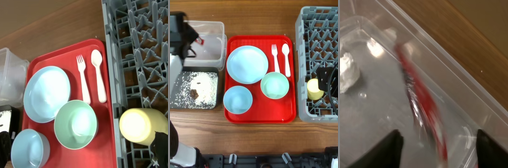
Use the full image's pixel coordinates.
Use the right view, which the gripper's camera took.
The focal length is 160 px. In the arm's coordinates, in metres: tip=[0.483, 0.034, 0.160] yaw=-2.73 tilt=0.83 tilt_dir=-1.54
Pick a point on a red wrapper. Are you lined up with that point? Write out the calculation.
Red wrapper: at (422, 103)
Where the gripper would land if lowered straight down: (398, 132)
Error right in the image ≈ 0.036 m
Error up in the image ≈ 0.048 m
Image right, in the arm's axes = (cos(yaw), sin(yaw)) = (cos(-2.73), sin(-2.73)) = (-0.916, -0.400)
Image up, in the arm's axes = (-sin(yaw), cos(yaw)) = (0.400, -0.916)
Move = error right · image right + error up · image up = 0.036 · (-0.916, -0.400) + 0.048 · (0.400, -0.916) = (-0.014, -0.058) m
Target = tip + move = (0.483, 0.034) + (-0.014, -0.058) = (0.469, -0.024) m
Distance to move = √((-0.014)² + (-0.058)²) = 0.060 m
Lined up (within 0.02 m)? 0.060 ≥ 0.02, so no
